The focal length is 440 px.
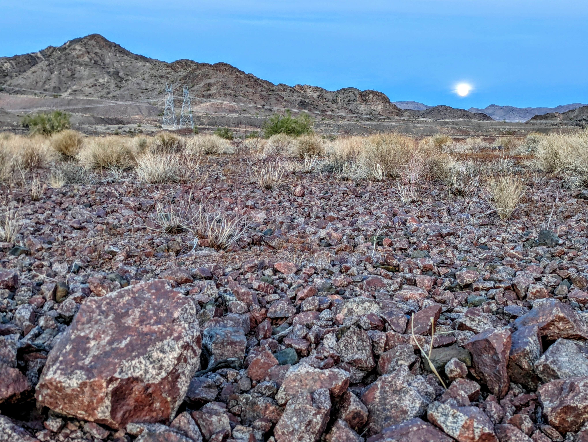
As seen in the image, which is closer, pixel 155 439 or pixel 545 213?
pixel 155 439

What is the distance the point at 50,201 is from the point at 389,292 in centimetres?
555

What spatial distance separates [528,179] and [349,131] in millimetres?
48024

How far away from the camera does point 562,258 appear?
12.7ft

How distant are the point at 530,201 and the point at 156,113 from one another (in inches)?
3163

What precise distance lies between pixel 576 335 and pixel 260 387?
1.68 m

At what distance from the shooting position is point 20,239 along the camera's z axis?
4.42 m

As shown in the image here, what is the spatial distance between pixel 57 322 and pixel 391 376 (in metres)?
2.08

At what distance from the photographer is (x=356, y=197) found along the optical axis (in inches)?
272

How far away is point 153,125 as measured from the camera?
5575 cm

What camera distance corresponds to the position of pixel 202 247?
4359 millimetres

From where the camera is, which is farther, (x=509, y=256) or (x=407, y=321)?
(x=509, y=256)

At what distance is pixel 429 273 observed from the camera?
3.62m

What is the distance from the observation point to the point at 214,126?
55969mm

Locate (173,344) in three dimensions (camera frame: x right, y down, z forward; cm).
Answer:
(-51, 52, 183)

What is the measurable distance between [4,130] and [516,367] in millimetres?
43824

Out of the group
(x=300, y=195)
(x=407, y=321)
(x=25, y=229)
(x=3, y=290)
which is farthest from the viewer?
(x=300, y=195)

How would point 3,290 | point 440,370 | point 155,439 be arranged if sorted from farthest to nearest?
point 3,290 → point 440,370 → point 155,439

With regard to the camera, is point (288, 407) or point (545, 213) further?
point (545, 213)

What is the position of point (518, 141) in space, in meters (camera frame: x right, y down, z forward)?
(11.17, -3.98, 21.70)

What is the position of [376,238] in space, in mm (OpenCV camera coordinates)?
(840, 174, 4438)

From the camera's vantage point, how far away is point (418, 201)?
6520 mm

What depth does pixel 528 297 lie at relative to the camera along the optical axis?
3.03 metres
